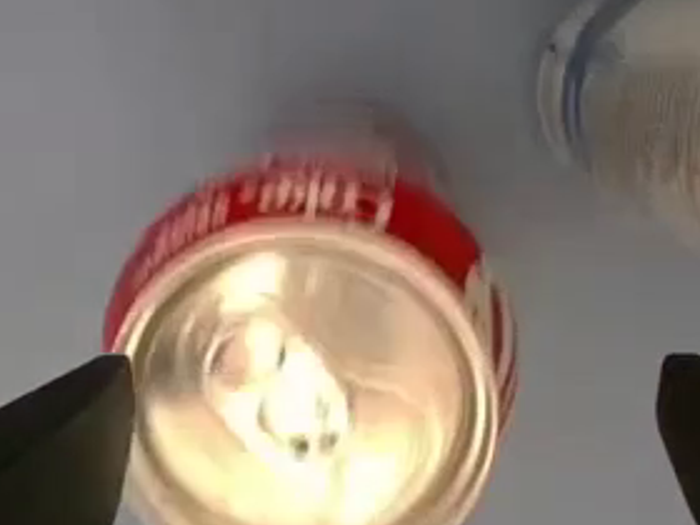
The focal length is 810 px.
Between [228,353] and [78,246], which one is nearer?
[228,353]

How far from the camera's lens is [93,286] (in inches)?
8.89

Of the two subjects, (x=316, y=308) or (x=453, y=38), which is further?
(x=453, y=38)

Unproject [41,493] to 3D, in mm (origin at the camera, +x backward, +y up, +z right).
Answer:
(-79, -23, -31)

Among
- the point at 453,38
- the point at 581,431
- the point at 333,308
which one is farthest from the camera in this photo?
the point at 581,431

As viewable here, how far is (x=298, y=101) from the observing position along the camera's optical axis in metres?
0.213

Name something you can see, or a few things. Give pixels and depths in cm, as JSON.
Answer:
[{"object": "upright red can", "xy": [313, 373], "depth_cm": 10.2}]

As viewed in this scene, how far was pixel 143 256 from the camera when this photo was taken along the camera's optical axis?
11.1 centimetres

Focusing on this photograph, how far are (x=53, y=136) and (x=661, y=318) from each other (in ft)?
0.573

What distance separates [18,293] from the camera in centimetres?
22.6

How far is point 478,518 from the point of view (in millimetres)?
244

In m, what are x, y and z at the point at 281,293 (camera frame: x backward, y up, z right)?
(-0.102, -0.004, -0.009)

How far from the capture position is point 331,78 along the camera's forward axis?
0.212 m

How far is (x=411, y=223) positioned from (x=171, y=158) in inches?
5.09

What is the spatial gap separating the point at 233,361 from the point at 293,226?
19 millimetres

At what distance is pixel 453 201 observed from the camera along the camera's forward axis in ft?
0.722

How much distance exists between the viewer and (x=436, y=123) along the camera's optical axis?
215 mm

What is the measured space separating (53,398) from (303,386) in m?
0.030
